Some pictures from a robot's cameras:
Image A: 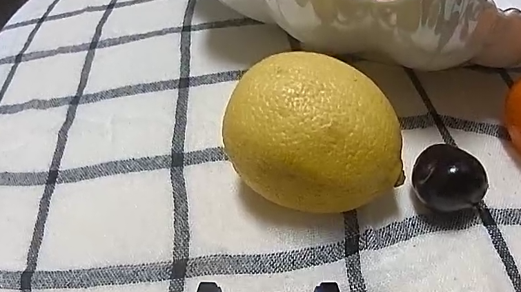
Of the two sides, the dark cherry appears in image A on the right.
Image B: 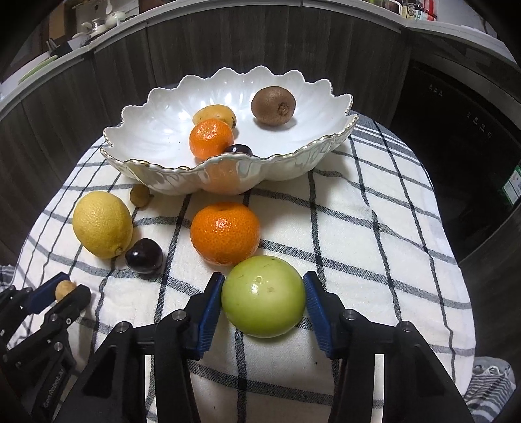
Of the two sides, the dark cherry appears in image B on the left.
